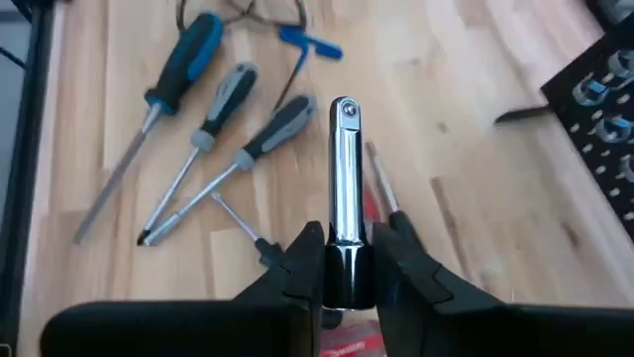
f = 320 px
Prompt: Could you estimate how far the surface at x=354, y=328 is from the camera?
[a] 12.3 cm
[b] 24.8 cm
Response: [b] 24.8 cm

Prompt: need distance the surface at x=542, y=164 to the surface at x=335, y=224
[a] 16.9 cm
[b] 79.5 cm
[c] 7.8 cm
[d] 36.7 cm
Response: [d] 36.7 cm

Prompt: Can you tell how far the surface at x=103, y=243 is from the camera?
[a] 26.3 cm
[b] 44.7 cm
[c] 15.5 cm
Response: [a] 26.3 cm

